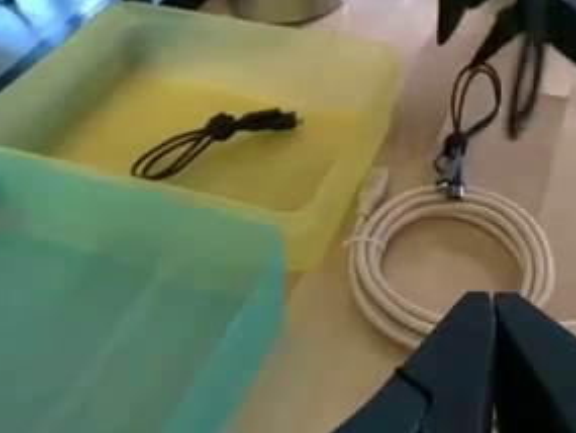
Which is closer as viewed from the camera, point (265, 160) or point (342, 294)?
point (342, 294)

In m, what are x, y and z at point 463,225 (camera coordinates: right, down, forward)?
(0.124, 0.007, 0.449)

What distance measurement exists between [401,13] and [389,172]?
0.234 meters

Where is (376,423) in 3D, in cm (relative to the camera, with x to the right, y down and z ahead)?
(0.9, 2.0, 6.3)

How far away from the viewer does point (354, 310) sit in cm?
41.6

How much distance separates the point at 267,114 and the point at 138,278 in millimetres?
165

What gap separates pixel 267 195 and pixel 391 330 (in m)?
0.152

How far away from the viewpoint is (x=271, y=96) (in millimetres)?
575

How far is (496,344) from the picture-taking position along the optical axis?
0.272 feet

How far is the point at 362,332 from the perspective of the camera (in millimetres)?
403

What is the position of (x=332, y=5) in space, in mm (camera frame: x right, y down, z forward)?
(46, -213, 661)

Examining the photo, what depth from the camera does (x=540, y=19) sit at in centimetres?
37.4

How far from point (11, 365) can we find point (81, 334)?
0.040 meters

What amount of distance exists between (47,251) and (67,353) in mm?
88

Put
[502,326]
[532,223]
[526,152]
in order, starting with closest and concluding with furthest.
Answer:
[502,326]
[532,223]
[526,152]

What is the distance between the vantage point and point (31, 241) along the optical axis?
1.622 ft

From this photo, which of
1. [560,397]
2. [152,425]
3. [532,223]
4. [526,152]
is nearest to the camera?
[560,397]

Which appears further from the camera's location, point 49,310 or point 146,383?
point 49,310

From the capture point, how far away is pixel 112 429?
1.268ft

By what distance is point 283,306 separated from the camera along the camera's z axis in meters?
0.408

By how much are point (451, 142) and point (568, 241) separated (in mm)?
123

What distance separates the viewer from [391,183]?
490 mm

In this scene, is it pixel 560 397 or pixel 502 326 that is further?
pixel 502 326
